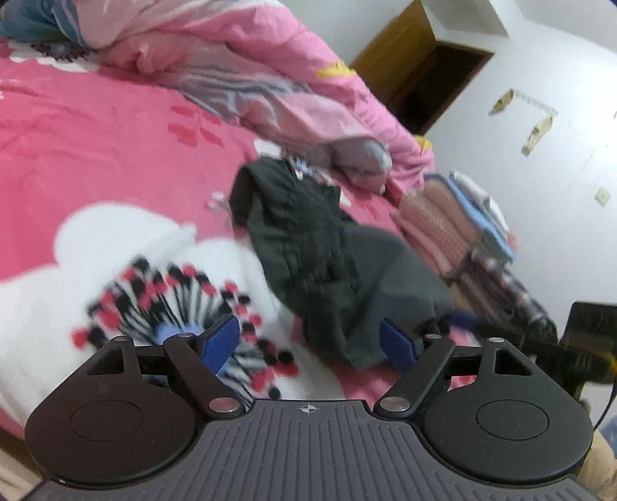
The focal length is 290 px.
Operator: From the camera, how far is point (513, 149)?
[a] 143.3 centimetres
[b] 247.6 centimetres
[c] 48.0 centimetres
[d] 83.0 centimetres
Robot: a
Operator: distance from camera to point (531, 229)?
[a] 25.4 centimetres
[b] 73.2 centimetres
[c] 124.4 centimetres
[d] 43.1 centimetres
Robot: c
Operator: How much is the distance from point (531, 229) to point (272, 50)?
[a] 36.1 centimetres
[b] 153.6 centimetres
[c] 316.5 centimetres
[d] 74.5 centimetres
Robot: b
